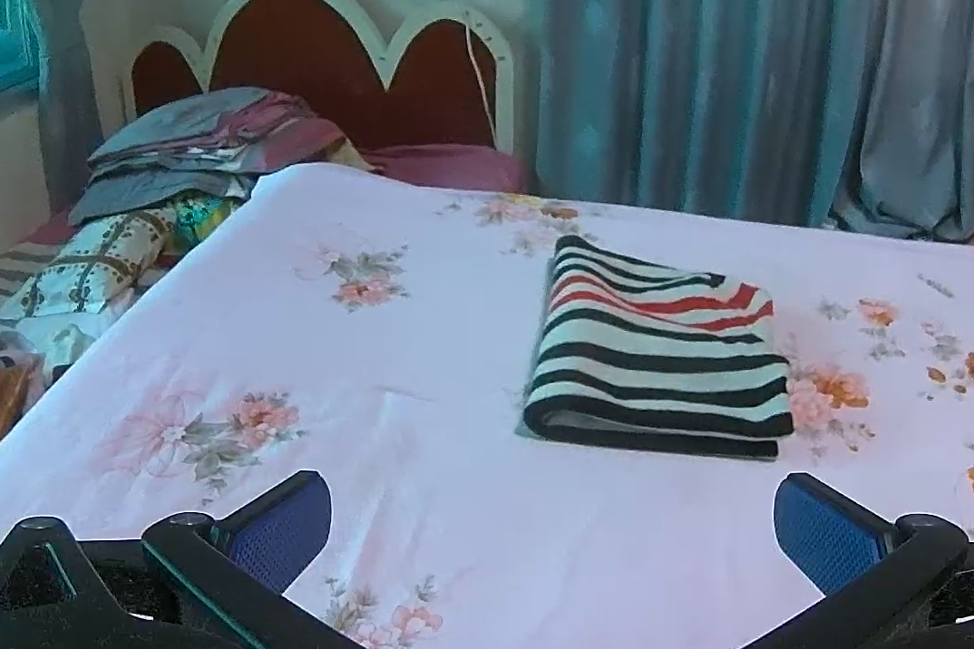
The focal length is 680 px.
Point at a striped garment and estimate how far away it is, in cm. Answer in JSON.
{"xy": [660, 364], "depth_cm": 65.5}
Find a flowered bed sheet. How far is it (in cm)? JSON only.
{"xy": [465, 505], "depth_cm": 56.6}
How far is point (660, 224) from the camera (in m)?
1.022
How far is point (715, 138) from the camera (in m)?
1.837
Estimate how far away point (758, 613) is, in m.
0.469
